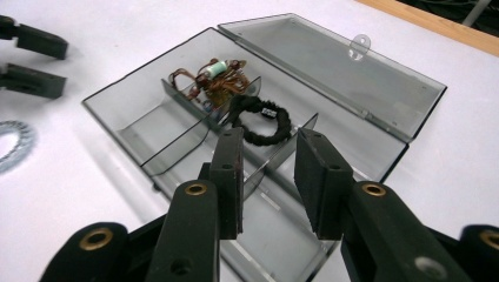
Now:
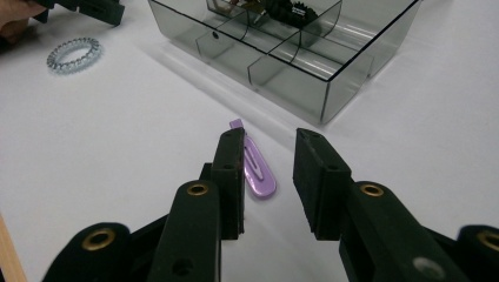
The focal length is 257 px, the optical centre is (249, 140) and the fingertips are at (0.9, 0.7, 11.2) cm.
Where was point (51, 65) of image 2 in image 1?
out of view
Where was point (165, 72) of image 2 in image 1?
[106, 186]
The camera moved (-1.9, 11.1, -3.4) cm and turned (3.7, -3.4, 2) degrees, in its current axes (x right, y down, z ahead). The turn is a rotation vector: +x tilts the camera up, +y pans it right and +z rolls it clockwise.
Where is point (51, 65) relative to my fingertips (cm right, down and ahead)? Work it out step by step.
Match in image 1: out of view, so can't triangulate
Depth ≈ 24.1 cm
Right of the camera ≈ -18.8 cm
Down from the camera ≈ -7.2 cm
Offset = (right, down, depth) - fingertips = (-18.8, -7.2, 24.1) - (0.9, 0.7, 11.2) = (-19.7, -7.9, 12.9) cm
Between the fingers? no
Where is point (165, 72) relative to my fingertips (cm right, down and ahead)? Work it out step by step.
Match in image 1: (106, 186)
Lens distortion: small
With the camera's turn undone = (106, 186) rotated by (-3.7, 3.4, -2) degrees = (125, 206)
Shift in y = 206 - 72 = 134 px
Pixels from centre = 206 - 140 = 66 px
Depth = (focal length * move down - pixels from centre * move ahead) / shift = (257 * 11.1 - 66 * (-3.4)) / 134 = (2852.7 - (-224.4)) / 134 = 3077.1 / 134 = 23.0 cm
Right of the camera = (x - centre x) * depth / focal length = (165 - 249) * 23.0 / 257 = -7.5 cm
Down from the camera = (y - centre y) * depth / focal length = (72 - 140) * 23.0 / 257 = -6.1 cm
Offset = (right, down, depth) - fingertips = (-7.5, -6.1, 23.0) - (0.9, 0.7, 11.2) = (-8.4, -6.8, 11.8) cm
Between the fingers? no
